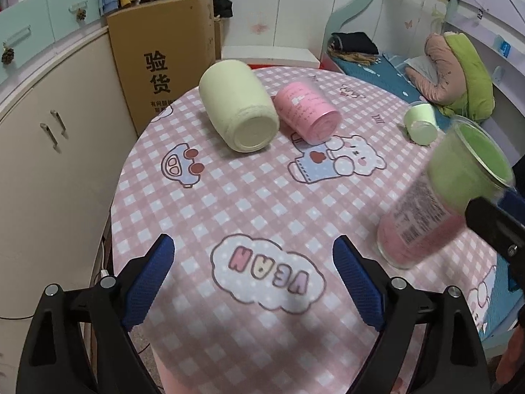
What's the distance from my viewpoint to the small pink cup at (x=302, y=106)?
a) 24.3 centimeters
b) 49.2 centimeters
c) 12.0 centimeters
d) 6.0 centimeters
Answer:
a
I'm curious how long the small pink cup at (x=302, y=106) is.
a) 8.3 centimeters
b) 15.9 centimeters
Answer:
a
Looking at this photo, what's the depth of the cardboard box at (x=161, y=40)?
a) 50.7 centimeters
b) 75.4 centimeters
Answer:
b
